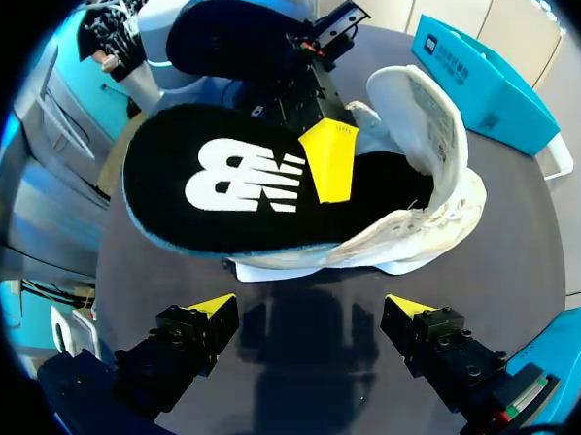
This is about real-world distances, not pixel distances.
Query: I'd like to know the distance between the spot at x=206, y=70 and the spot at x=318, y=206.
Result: 12.0 cm.
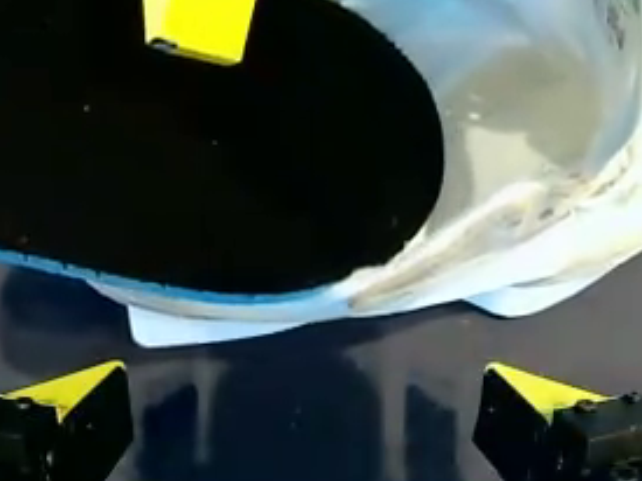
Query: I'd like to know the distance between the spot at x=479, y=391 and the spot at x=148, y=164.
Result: 16.8 cm.
